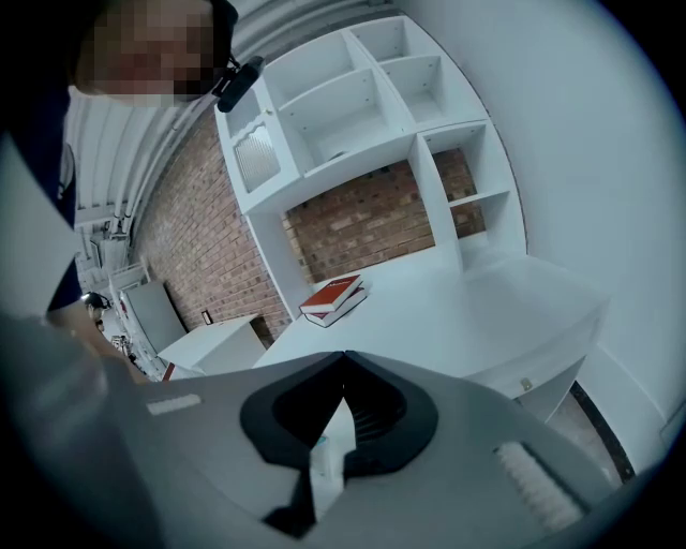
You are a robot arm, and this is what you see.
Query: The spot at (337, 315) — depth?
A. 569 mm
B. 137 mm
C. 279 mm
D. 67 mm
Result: A
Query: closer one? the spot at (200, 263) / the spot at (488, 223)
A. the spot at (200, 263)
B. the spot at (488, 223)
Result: B
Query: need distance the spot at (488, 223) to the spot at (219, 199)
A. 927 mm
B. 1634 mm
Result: B
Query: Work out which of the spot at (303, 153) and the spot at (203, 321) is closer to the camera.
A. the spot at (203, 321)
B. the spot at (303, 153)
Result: B
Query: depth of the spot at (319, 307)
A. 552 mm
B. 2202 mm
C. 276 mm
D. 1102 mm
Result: A
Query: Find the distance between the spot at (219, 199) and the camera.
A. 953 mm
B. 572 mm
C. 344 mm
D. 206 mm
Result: A
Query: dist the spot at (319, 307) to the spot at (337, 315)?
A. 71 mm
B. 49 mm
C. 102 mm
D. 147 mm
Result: A
